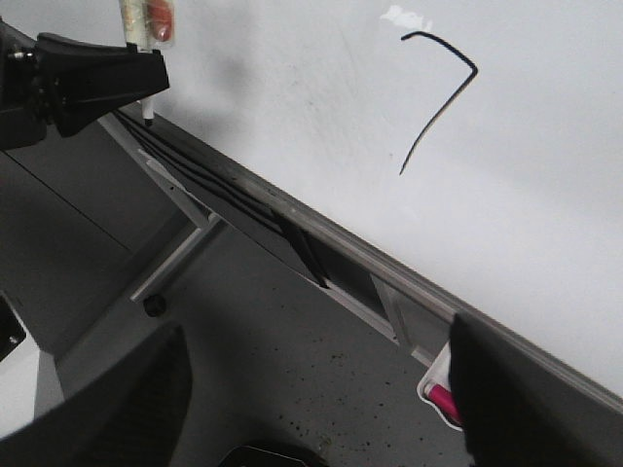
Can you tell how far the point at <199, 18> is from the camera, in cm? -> 39.8 cm
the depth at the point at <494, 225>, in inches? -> 10.9 in
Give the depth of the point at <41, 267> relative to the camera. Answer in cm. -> 119.2 cm
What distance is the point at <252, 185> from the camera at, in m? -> 0.411 m
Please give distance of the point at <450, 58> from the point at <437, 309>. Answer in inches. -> 6.1 in
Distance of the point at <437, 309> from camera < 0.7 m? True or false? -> true
